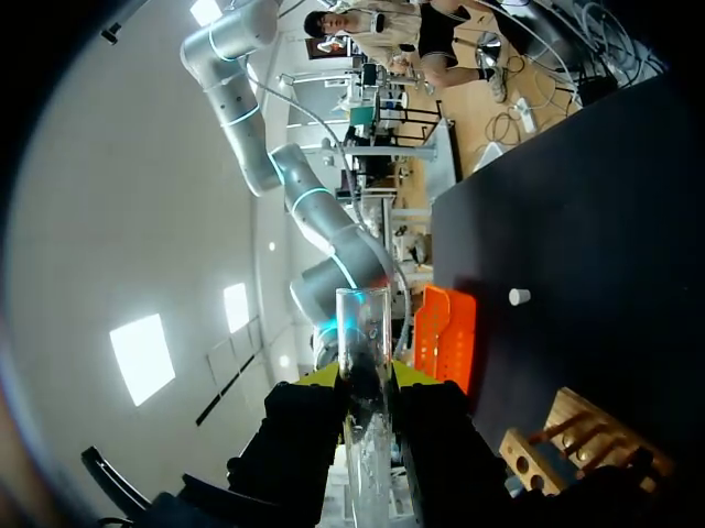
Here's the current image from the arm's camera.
the camera and the surface at column 421, row 114 less than 4.9 m apart? yes
Give me the range from the camera to the surface at column 205, row 396. Measure in m. 1.82 m
Between the surface at column 291, row 270 and the surface at column 286, row 248, what's the distance? Measure in m. 0.52 m
Give the depth of the surface at column 291, row 270 relative to the camera. Measure in m. 5.18 m
How far is the surface at column 431, row 106 from where the picture was taken? Measure in m. 2.18 m
What distance separates the surface at column 255, row 299 from the surface at column 421, row 114? Measure in m. 3.78 m
Could you check which is nearer to the camera, the surface at column 286, row 248 or the surface at column 255, row 299? the surface at column 255, row 299
